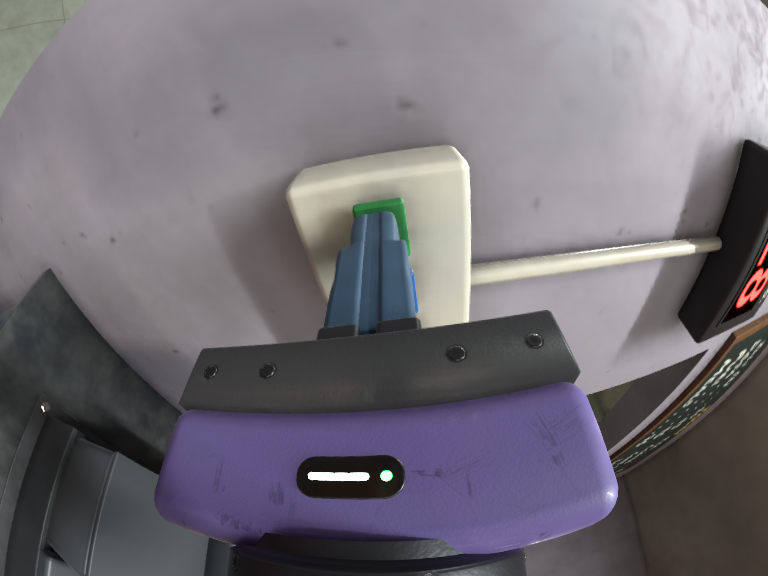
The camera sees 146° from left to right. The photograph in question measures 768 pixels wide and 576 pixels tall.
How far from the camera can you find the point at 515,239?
21.3 cm

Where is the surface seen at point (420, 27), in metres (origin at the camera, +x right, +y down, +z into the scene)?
(0.020, -0.143, 0.121)

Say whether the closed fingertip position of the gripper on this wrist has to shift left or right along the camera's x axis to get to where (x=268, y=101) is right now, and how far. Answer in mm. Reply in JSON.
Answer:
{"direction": "left", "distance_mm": 66}

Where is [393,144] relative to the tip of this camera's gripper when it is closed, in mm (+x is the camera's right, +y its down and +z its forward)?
(9, -61, 18)

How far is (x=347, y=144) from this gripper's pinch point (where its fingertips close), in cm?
6.7

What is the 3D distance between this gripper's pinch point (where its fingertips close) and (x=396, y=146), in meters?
0.064

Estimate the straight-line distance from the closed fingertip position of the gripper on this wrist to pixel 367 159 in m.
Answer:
0.049

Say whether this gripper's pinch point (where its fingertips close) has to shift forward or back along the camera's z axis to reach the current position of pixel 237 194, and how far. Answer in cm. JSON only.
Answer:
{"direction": "forward", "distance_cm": 3.5}

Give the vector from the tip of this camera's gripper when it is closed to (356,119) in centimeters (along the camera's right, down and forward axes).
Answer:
(-1.3, -7.3, 0.7)

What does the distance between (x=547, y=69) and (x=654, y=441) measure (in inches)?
58.35

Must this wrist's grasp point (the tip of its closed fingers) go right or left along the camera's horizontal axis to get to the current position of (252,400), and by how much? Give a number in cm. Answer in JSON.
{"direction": "left", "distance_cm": 2.6}

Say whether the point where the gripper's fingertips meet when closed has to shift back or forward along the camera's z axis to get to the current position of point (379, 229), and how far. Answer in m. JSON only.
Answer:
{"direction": "back", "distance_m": 0.024}

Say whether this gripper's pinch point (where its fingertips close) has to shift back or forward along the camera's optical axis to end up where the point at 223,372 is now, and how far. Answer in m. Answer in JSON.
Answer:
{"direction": "back", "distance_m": 0.085}

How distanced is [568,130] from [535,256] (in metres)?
0.104

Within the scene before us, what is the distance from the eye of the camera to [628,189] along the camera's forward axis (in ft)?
0.583

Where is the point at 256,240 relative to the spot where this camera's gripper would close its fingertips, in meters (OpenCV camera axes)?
(-0.093, -0.010, 0.060)

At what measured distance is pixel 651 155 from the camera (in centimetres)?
15.6

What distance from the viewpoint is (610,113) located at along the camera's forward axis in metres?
0.142

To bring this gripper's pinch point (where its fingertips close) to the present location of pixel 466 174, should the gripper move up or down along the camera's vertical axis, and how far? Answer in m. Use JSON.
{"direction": "up", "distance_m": 0.032}

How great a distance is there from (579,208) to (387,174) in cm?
15.7
